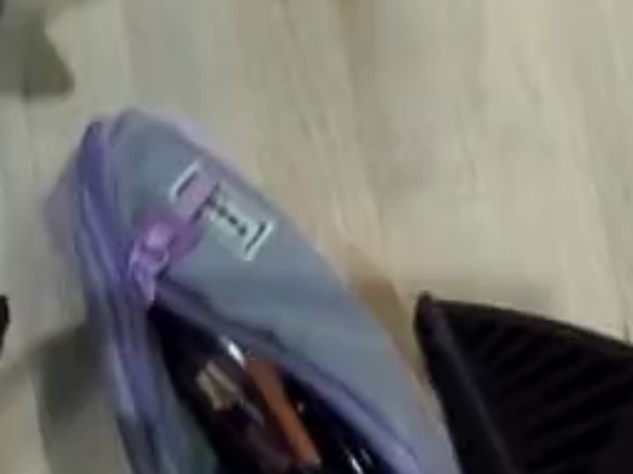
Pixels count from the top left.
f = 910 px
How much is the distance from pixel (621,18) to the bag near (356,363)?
About 7.6 in

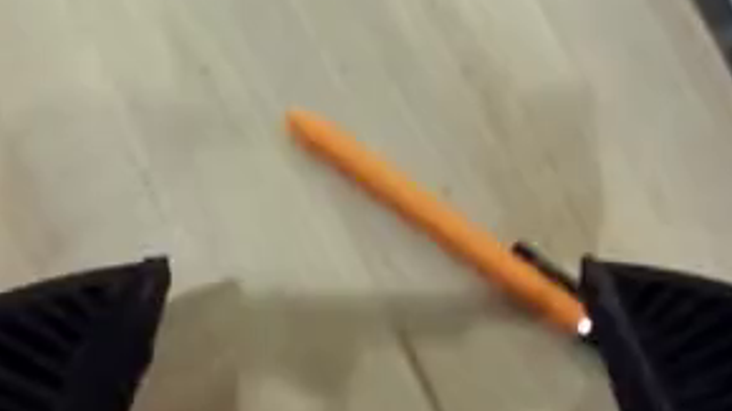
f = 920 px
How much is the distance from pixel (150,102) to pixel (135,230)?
About 1.6 in

